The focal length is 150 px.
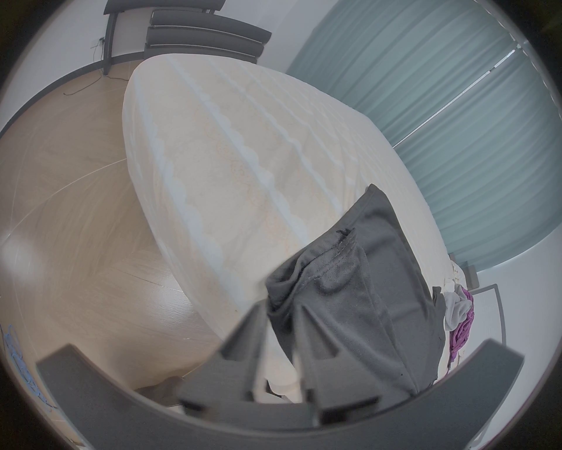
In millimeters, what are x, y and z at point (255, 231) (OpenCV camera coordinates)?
(-20, 6, 119)

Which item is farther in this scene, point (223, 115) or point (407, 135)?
point (407, 135)

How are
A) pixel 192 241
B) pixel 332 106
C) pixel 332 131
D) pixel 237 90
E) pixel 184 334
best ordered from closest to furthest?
pixel 192 241, pixel 237 90, pixel 332 131, pixel 184 334, pixel 332 106

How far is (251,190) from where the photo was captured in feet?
0.427

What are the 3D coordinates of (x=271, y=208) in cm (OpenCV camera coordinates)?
(-0.8, -1.5, 13.3)

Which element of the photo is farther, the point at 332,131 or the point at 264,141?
the point at 332,131

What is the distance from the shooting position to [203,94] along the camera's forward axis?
0.147 meters

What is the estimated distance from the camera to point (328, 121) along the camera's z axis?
323 mm

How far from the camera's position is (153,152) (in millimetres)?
113

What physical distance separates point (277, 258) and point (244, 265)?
2.7 centimetres

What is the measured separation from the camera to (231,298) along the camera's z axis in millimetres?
104

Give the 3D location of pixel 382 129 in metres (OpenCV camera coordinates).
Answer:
(0.994, -0.929, 1.156)

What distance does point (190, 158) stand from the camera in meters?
0.115

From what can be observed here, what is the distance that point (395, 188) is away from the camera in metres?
0.389

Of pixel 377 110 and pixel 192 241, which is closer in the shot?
pixel 192 241

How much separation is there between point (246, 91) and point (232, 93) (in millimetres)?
38

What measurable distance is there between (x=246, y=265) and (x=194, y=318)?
1.485 feet

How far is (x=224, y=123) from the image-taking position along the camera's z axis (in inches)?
5.67

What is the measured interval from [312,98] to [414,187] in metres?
0.827

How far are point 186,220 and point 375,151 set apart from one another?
60.1cm

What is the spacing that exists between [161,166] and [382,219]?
0.314 meters

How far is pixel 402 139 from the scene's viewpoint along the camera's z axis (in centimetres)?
106.2

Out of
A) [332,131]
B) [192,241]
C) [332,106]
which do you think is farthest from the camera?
[332,106]
